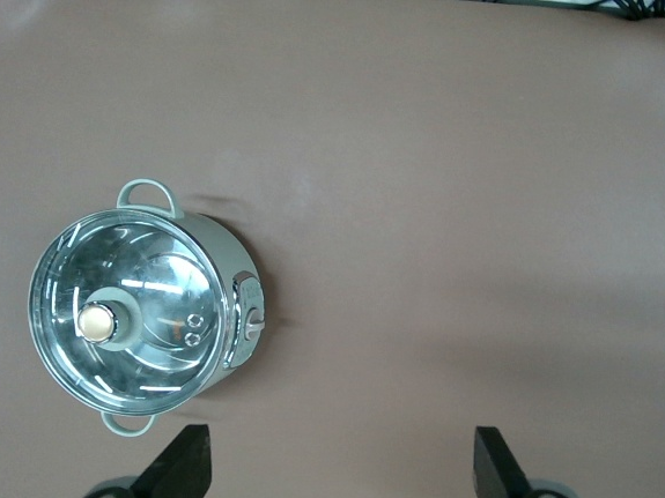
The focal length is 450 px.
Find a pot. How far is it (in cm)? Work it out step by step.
Pixel: (160, 329)
Opposite edges: (51, 373), (234, 237)
Span in the image = √((234 - 51)² + (373 - 237)²) = 228 px
Real span ≈ 26.5 cm
Distance = focal length · real span / span in the image = 450 · 26.5 / 228 = 52.3 cm
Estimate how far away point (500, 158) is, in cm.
59.0
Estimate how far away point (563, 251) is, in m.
0.59
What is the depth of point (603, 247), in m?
0.59
